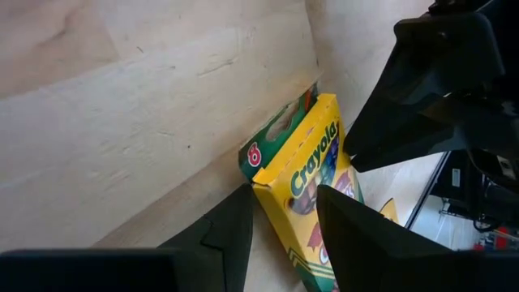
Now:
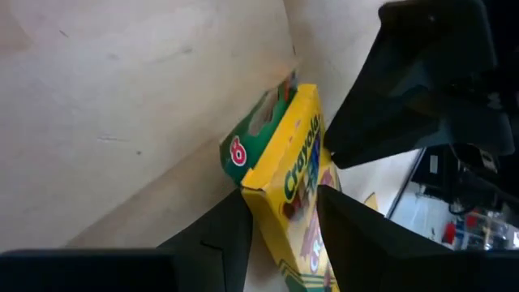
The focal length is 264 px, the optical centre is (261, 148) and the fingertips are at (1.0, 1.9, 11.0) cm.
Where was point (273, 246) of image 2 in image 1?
[282, 235]
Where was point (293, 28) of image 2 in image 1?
[317, 44]
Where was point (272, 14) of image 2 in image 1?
[299, 31]
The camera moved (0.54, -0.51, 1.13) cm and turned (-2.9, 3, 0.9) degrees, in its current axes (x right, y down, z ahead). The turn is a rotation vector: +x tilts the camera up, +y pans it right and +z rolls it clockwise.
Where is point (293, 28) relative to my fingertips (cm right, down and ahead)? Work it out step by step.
Match in image 1: (317, 44)
Lens distortion: small
Corrected for the turn = (317, 44) rotated by (2.9, -3, -0.9) degrees = (302, 29)
Shift in x = 302 - 293 = 9 px, too small to triangulate
Estimated depth: about 10.6 cm
Right of the camera = (x - centre x) * depth / focal length = (293 - 261) * 10.6 / 264 = 1.3 cm
Down from the camera = (y - centre y) * depth / focal length = (28 - 148) * 10.6 / 264 = -4.8 cm
From the fingertips = (right, down, depth) - fingertips = (1.3, -4.8, 10.6) - (1.0, 1.9, 11.0) = (0.3, -6.7, -0.4) cm
Between the fingers? no
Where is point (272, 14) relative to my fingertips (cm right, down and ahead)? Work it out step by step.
Match in image 1: (299, 31)
Lens distortion: small, but the shift is too small to rely on once the turn is undone
Estimated depth: about 9.6 cm
Right of the camera = (x - centre x) * depth / focal length = (272 - 261) * 9.6 / 264 = 0.4 cm
Down from the camera = (y - centre y) * depth / focal length = (14 - 148) * 9.6 / 264 = -4.9 cm
From the fingertips = (right, down, depth) - fingertips = (0.4, -4.9, 9.6) - (1.0, 1.9, 11.0) = (-0.6, -6.8, -1.4) cm
Between the fingers? no
